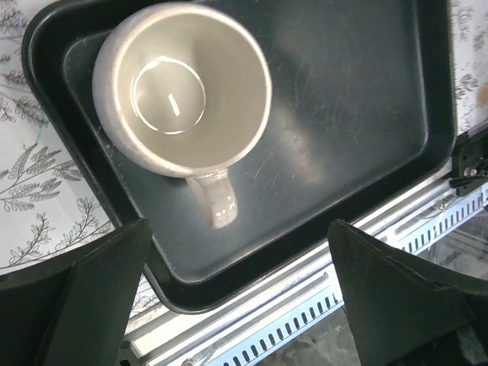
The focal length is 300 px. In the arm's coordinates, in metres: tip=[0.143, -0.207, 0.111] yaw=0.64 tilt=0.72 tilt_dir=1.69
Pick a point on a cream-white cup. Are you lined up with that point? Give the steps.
Cream-white cup: pixel (181, 79)
Spot straight below the gripper: (222, 209)
Gap right in the picture ≈ -0.005 m
Gap up in the picture ≈ 0.076 m
Picture right, in the arm's axes = (cos(yaw), sin(yaw)) = (cos(0.64), sin(0.64)) = (0.802, 0.597)
Picture up, in the arm's axes = (-sin(yaw), cos(yaw)) = (-0.597, 0.802)
Move = gap right · picture right + gap up · picture up = -0.005 · (0.802, 0.597) + 0.076 · (-0.597, 0.802) = (-0.049, 0.058) m
New position = tip + move = (0.143, -0.207) + (-0.049, 0.058) = (0.094, -0.149) m
Distance to move = √((-0.049)² + 0.058²) = 0.076 m
Lined up (within 0.02 m)? 0.076 ≥ 0.02, so no
